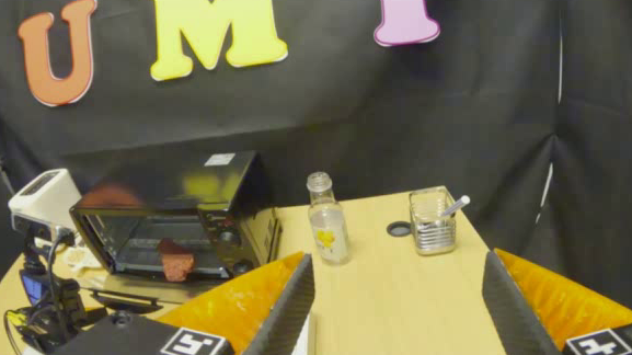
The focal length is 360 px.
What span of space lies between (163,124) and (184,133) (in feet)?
0.199

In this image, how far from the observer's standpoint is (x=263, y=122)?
82.8 centimetres

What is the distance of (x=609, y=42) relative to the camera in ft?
1.703

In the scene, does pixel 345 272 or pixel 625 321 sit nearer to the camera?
pixel 625 321

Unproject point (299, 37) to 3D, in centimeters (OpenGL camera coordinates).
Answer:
(-4.9, 35.7, -74.5)

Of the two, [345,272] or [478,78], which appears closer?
[345,272]

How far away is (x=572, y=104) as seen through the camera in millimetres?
714

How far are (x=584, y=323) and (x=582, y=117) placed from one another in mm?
878

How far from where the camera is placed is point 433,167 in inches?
34.51

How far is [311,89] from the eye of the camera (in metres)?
0.795

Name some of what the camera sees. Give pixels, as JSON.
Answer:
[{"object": "oven", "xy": [173, 219]}]

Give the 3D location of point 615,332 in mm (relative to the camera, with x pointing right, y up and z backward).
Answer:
(73, -53, -59)

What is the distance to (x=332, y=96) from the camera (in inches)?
31.53

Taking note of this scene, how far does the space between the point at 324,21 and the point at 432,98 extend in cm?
33.6

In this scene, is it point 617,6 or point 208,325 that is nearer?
point 208,325

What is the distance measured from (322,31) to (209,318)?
0.766 meters

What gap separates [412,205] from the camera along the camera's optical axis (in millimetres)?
640

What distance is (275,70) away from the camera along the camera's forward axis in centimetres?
77.8
